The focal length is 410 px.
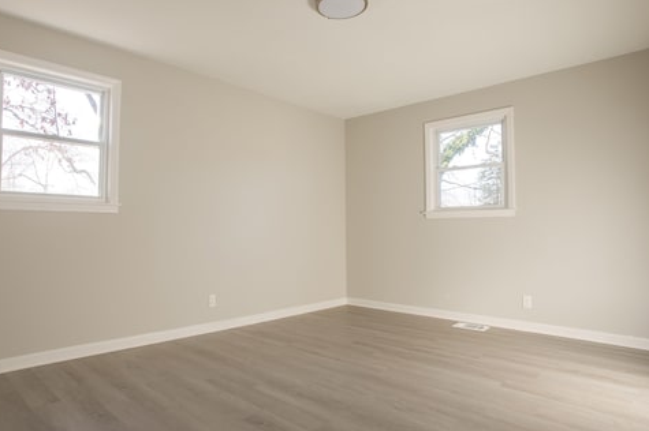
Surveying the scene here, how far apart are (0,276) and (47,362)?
758 millimetres

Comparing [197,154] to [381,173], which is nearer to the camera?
[197,154]

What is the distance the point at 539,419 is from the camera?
235 centimetres

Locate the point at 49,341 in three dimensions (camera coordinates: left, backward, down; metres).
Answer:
(2.18, -3.01, 1.00)

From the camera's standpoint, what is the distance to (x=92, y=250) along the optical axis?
10.8 feet

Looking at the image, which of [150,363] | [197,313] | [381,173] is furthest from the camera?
[381,173]

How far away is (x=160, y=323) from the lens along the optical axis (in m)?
3.74

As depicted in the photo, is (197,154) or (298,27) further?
(197,154)

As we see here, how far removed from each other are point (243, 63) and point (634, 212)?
12.8 feet

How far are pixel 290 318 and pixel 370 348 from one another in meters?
1.52

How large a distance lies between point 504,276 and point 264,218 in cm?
277

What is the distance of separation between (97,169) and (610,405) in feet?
13.4

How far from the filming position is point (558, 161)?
174 inches

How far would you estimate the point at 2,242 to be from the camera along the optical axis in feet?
9.20

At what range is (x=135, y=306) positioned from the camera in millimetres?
3567

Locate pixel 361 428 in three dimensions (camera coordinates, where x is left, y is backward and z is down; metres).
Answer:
(-0.18, -2.13, 1.11)

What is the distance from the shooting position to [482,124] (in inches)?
195

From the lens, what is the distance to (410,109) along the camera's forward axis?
17.9 feet

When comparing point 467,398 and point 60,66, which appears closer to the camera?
point 467,398

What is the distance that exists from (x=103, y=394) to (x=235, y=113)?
3.17 metres

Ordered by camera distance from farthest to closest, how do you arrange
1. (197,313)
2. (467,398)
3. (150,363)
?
(197,313), (150,363), (467,398)

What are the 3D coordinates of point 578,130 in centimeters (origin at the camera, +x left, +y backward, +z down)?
(-248, -431, -84)

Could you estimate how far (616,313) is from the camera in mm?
4049
